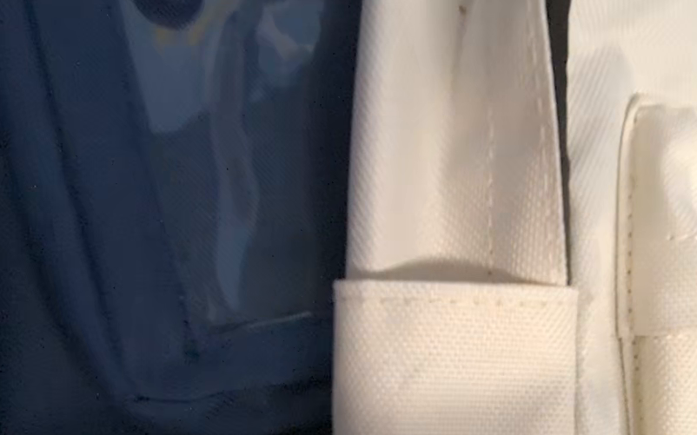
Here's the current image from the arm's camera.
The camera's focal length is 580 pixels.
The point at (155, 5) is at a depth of 0.128 metres.
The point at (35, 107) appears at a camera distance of 0.116 metres.
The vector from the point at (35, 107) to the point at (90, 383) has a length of 0.047 metres.
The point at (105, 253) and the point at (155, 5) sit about 0.045 metres from each other.
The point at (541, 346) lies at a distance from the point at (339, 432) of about 0.040 metres.
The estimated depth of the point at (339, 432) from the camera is 0.105 metres.
